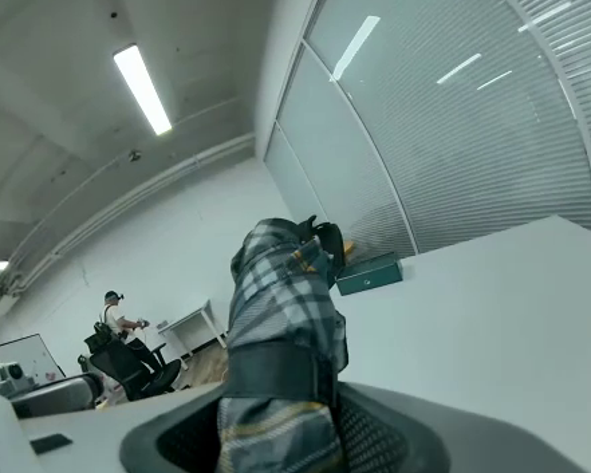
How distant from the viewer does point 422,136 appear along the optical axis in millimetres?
964

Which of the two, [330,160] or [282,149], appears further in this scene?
[282,149]

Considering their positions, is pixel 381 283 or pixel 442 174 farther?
pixel 442 174

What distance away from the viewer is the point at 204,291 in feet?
9.462

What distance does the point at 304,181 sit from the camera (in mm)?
2357

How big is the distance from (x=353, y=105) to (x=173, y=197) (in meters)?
2.815

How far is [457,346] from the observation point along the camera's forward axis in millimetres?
275

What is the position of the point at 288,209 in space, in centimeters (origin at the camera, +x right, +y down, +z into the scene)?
(-10.4, -42.4, 322.0)

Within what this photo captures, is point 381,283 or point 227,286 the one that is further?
point 227,286

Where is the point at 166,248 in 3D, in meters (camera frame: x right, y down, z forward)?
(-1.976, 0.125, 2.804)

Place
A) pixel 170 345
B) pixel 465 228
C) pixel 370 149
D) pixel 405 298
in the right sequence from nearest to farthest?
pixel 405 298 < pixel 465 228 < pixel 370 149 < pixel 170 345

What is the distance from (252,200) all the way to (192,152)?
1.255 metres

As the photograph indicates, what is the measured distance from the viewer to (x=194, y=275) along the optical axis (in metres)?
2.870

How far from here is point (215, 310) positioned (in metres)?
2.894

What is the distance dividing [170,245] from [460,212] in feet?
11.077

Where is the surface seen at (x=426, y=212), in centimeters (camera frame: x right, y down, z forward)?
(79.6, -17.1, 114.0)

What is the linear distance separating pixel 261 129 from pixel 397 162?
6.681 feet

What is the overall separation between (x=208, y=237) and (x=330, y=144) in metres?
2.229

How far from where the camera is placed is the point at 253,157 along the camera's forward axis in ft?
10.788

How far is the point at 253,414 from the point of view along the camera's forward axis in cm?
5.1

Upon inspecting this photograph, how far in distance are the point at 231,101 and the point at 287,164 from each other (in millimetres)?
1129

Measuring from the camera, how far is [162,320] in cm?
261.3

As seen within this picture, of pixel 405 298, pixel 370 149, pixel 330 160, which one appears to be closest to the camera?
pixel 405 298
